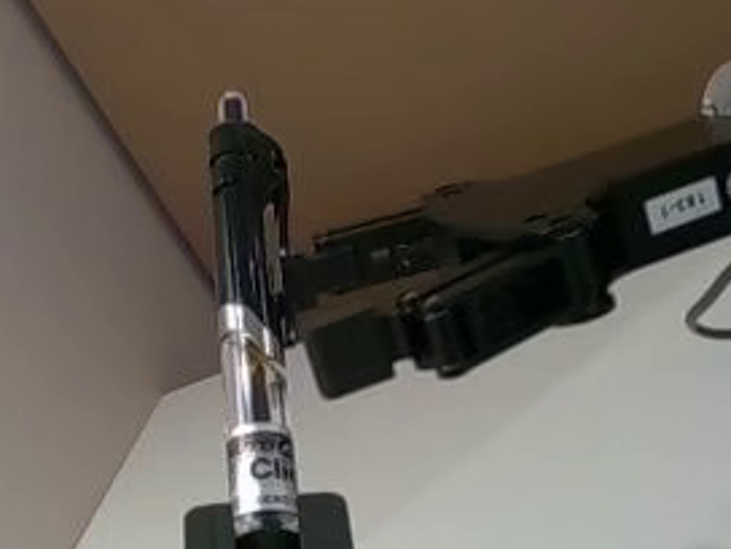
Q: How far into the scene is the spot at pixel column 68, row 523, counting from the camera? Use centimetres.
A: 72.5 cm
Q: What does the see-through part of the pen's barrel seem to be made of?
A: It looks like clear plastic.
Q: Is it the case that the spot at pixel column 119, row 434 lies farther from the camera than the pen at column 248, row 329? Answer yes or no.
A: yes
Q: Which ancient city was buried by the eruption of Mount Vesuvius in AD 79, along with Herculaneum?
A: Pompeii
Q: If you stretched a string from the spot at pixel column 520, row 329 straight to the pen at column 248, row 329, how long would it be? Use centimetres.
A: 10.0 cm
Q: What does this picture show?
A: It shows a retractable pen with a black upper part and a clear barrel, beside a black jointed robotic arm or gripper that has a small white label on it.
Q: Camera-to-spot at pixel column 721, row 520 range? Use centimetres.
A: 46.4 cm
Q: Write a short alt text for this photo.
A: A click pen stands upright next to a black mechanical gripper, with brown and pale surfaces behind.
